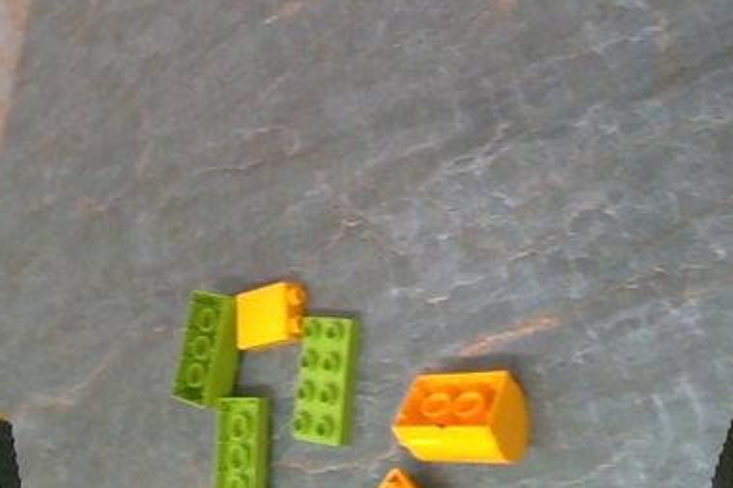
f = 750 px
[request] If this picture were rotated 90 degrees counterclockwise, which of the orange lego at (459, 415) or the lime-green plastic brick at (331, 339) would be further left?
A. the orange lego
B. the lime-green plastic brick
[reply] B
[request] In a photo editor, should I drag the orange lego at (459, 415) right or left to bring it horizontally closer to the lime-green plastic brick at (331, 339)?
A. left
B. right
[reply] A
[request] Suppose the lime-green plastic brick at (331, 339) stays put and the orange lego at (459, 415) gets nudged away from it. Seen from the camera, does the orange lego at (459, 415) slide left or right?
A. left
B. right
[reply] B
